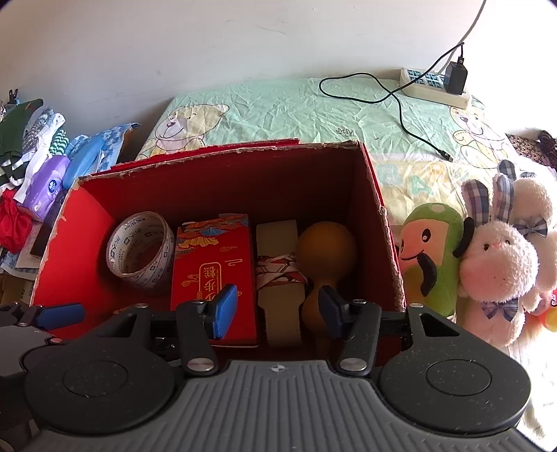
Operator: Which one is more in the foreground, the spot at (377, 192) or the spot at (328, 140)? Answer in JSON.
Robot: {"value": "spot at (377, 192)"}
Operator: Which one is more in the foreground, the spot at (450, 68) or the spot at (441, 226)? Answer in JSON.
Robot: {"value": "spot at (441, 226)"}
Operator: Which one is more in the foreground, the spot at (340, 23) or the spot at (267, 277)? Answer in JSON.
Robot: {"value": "spot at (267, 277)"}
Operator: Depth of the spot at (220, 139) from the viewer (centimetres)? Roughly is fine. Answer in JSON.
Robot: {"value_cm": 42}
